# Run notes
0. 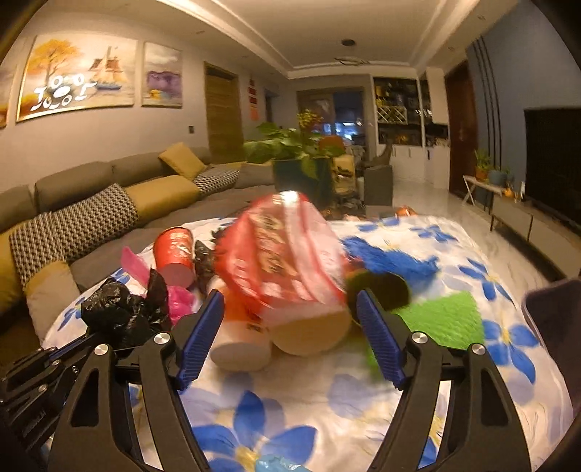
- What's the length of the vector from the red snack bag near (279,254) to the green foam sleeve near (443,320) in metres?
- A straight line from the red snack bag near (279,254) to the green foam sleeve near (443,320) would be 0.16 metres long.
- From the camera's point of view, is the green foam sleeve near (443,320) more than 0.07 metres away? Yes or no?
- yes
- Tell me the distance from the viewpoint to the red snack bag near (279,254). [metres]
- The red snack bag near (279,254) lies at roughly 0.19 metres from the camera.
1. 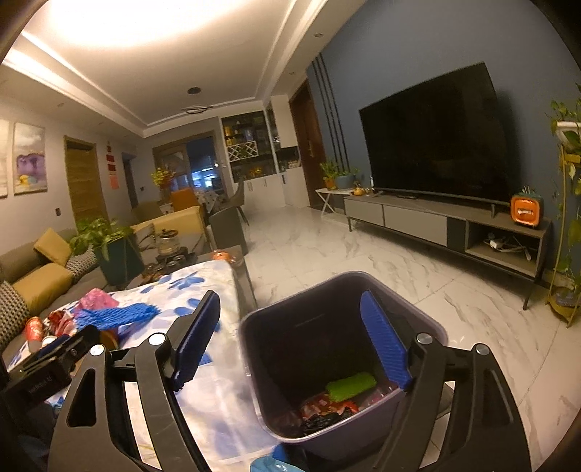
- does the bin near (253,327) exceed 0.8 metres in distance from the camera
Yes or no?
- no
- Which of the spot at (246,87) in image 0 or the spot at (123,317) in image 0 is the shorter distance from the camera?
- Weighing the spot at (246,87) in image 0 against the spot at (123,317) in image 0 for camera distance, the nearer is the spot at (123,317) in image 0.
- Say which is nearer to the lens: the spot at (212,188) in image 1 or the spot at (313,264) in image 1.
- Between the spot at (313,264) in image 1 and the spot at (212,188) in image 1, the nearer to the camera turns out to be the spot at (313,264) in image 1.
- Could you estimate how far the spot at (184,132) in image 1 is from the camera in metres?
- The spot at (184,132) in image 1 lies at roughly 4.39 metres from the camera.
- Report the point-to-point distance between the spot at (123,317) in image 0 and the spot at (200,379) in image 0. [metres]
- The segment joining the spot at (123,317) in image 0 and the spot at (200,379) in image 0 has a length of 0.10 metres.
